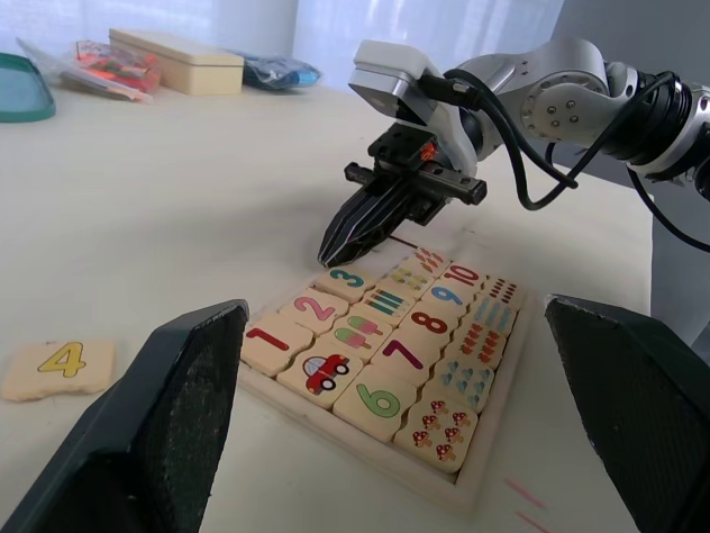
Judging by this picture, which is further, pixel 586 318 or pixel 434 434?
pixel 434 434

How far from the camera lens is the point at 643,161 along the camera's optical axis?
30.9cm

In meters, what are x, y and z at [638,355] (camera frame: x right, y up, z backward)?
(0.046, -0.014, -0.070)

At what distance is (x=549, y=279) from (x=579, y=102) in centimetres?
13.2

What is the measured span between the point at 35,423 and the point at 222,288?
10.7 centimetres

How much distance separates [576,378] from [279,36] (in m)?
1.114

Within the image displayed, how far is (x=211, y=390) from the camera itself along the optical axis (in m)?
0.079

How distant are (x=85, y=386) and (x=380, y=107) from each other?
19.9cm

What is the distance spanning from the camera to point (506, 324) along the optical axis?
0.268 metres

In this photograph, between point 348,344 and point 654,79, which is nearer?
point 348,344

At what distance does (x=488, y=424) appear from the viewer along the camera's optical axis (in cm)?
19.8

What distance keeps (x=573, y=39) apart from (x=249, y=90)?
0.559 m

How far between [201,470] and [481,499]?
5.09 inches

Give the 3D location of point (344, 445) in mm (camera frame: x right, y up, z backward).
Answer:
(-4, -70, -172)

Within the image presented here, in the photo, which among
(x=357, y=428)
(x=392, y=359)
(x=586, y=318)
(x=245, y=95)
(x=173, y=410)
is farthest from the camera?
(x=245, y=95)

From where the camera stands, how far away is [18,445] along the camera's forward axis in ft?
0.477

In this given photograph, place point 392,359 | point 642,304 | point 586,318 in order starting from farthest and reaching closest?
1. point 642,304
2. point 392,359
3. point 586,318

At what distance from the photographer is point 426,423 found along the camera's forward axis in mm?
187

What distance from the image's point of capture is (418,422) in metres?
0.187

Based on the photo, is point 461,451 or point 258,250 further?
point 258,250

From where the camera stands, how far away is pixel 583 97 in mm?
283

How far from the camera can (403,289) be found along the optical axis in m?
0.276

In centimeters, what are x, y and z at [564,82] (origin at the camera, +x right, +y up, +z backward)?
(13.6, 11.9, -28.4)
